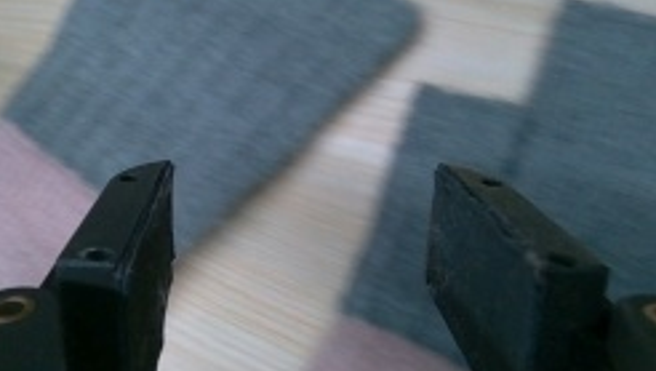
which is deeper the spot at (417, 278) or the spot at (49, 92)
Reply in plain English. Ranking the spot at (417, 278) and the spot at (49, 92) by depth, the farther comes out as the spot at (49, 92).
Say which is more distant from the camera: the spot at (524, 329) or the spot at (230, 44). Reply in plain English. Comparing how far the spot at (524, 329) and the spot at (230, 44) are from the camera, the farther is the spot at (230, 44).
Depth of the spot at (532, 241) from the viewer (millimeters)? Reply in plain English. From the lens, the spot at (532, 241) is about 78 mm away.
